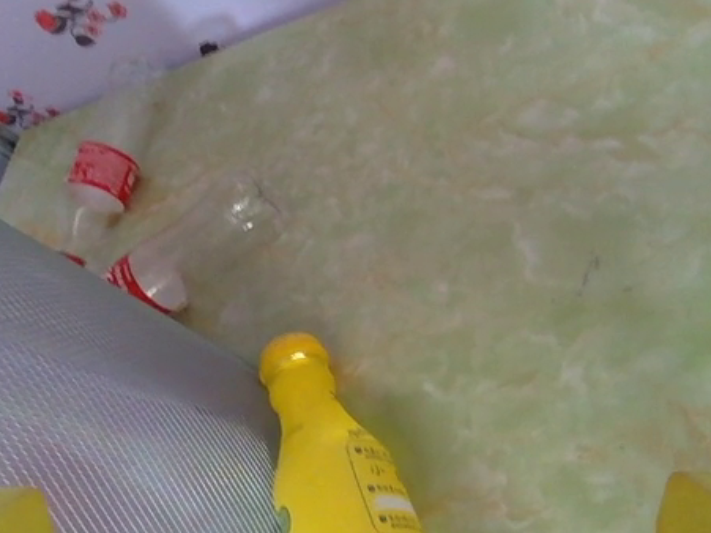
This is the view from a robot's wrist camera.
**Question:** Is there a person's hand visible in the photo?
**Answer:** No, none is visible.

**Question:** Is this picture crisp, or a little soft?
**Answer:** It's a little soft, with fine details such as the small print looking blurry.

**Question:** Between point (18,281) and point (150,461), how much farther out is the latter?
**Answer:** roughly 39 millimeters

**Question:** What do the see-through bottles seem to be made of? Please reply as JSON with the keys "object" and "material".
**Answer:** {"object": "see-through bottles", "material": "clear plastic"}

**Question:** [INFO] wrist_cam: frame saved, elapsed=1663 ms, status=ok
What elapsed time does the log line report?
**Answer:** 1663 ms

